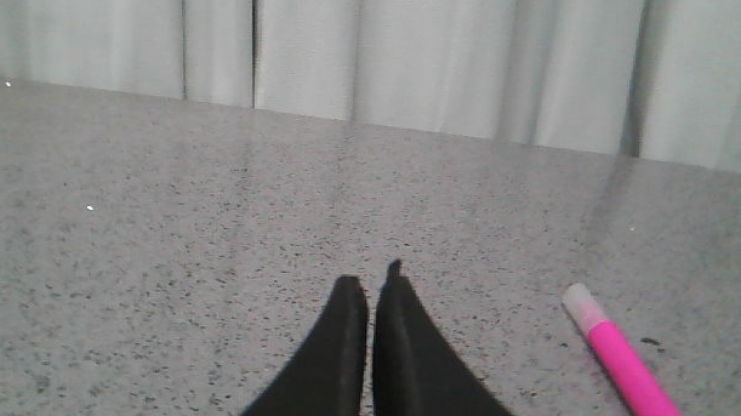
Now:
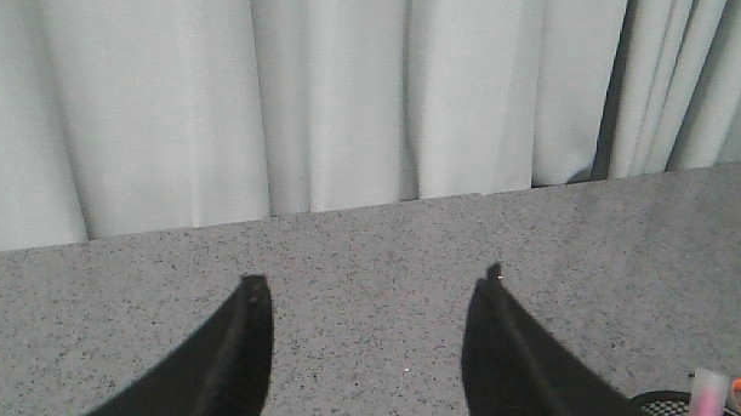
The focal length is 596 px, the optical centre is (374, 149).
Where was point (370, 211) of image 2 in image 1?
[590, 153]
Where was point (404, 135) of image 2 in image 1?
[632, 94]
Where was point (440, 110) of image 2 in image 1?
[674, 68]
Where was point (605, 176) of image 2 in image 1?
out of view
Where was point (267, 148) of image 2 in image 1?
[506, 78]
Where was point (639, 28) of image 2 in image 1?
out of view
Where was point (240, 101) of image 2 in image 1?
[500, 18]
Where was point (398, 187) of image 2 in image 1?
[619, 142]
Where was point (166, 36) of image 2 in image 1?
out of view
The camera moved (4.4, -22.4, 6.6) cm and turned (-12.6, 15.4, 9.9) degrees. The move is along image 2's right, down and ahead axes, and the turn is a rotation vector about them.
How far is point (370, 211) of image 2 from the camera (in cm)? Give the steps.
In image 1: (590, 153)
Lens distortion: small
With the camera's turn undone = (590, 153) rotated by (12.6, -15.4, -9.9) degrees = (411, 0)
Parallax in y = 0 - 211 = -211 px
Pixels from centre = 0 - 149 = -149 px
Depth = (focal length × move down - pixels from centre × move ahead) / parallax = (596 × (-22.4) - (-149) × 6.6) / (-211) = (-13350.4 - (-983.4)) / (-211) = -12367 / (-211) = 58.6 cm
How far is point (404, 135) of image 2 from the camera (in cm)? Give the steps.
In image 1: (632, 94)
Lens distortion: small
With the camera's turn undone = (632, 94) rotated by (12.6, -15.4, -9.9) degrees = (442, -64)
Parallax in y = -64 - 135 = -199 px
Pixels from centre = -64 - 149 = -213 px
Depth = (focal length × move down - pixels from centre × move ahead) / parallax = (596 × (-22.4) - (-213) × 6.6) / (-199) = (-13350.4 - (-1405.8)) / (-199) = -11944.6 / (-199) = 60.0 cm
